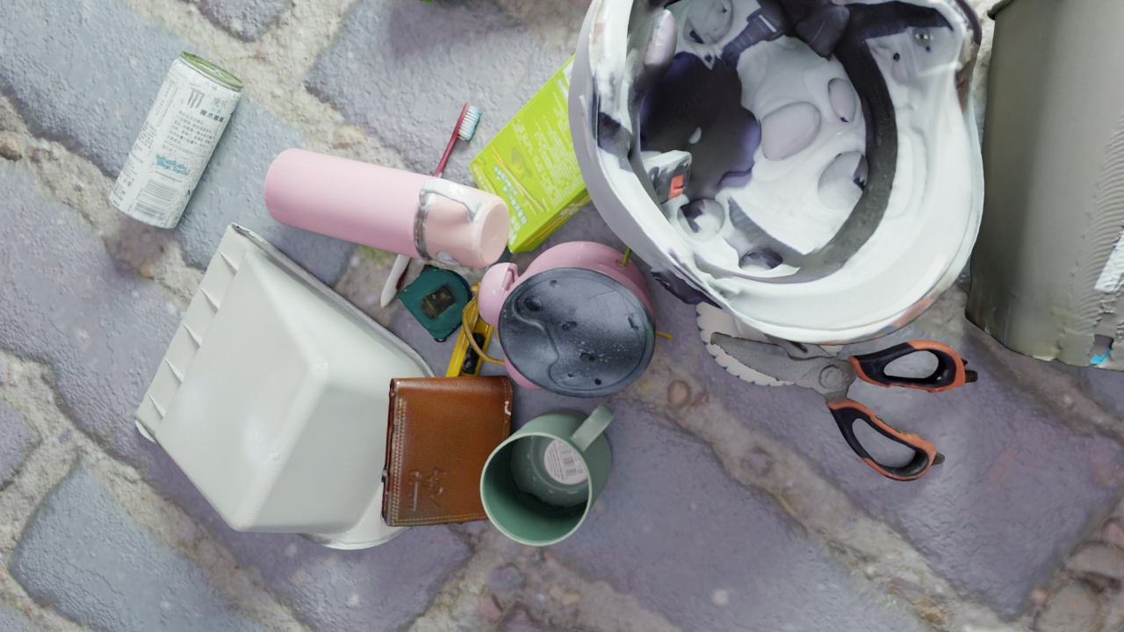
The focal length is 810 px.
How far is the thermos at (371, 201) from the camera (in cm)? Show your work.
Edge pixels: (264, 177), (507, 238)
True size parallel to the image plane ≈ 19.6 cm
Size in pixels = sqrt((507 - 264)^2 + (238 - 177)^2) = 251 px
Depth = focal length * true size / size in pixels = 810 * 19.6 / 251 = 63.3 cm
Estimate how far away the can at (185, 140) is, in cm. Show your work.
Edge pixels: (214, 64), (139, 221)
True size parallel to the image plane ≈ 15.1 cm
Size in pixels = sqrt((214 - 139)^2 + (221 - 64)^2) = 174 px
Depth = focal length * true size / size in pixels = 810 * 15.1 / 174 = 70.3 cm
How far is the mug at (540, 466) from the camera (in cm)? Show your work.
Edge pixels: (548, 412), (548, 545)
True size parallel to the image plane ≈ 10.2 cm
Size in pixels = 545 - 412 = 133 px
Depth = focal length * true size / size in pixels = 810 * 10.2 / 133 = 62.1 cm
